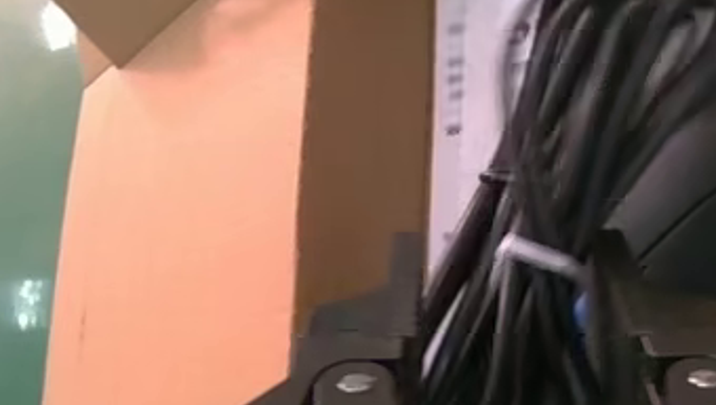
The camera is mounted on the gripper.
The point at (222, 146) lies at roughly 30.7 centimetres from the camera.
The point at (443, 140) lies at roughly 29.9 centimetres from the camera.
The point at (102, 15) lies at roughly 36.1 centimetres from the camera.
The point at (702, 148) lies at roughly 20.0 centimetres from the camera.
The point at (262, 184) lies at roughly 28.3 centimetres from the camera.
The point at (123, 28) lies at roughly 36.3 centimetres from the camera.
